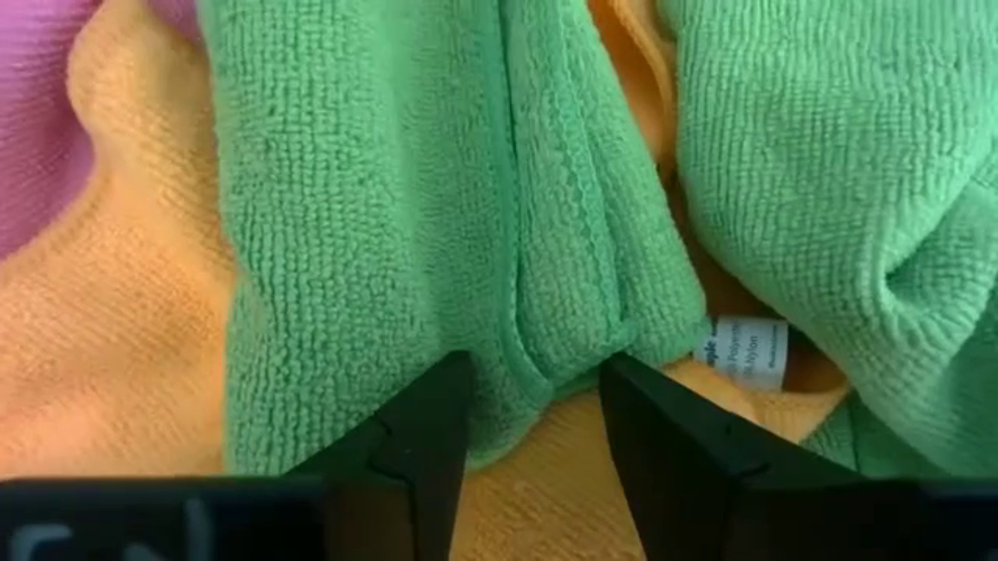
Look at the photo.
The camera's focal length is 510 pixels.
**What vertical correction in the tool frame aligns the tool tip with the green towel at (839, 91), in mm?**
The gripper should go 57 millimeters up.

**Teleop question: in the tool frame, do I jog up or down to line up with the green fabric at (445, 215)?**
You'd move up.

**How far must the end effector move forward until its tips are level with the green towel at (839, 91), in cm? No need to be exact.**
Close to 1 centimeter.

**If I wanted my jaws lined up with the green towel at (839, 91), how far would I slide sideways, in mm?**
It comes to 58 millimeters right.

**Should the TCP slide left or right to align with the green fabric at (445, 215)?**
left

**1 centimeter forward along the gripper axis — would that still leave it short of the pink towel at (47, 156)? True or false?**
True.

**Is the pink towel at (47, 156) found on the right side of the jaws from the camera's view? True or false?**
False.

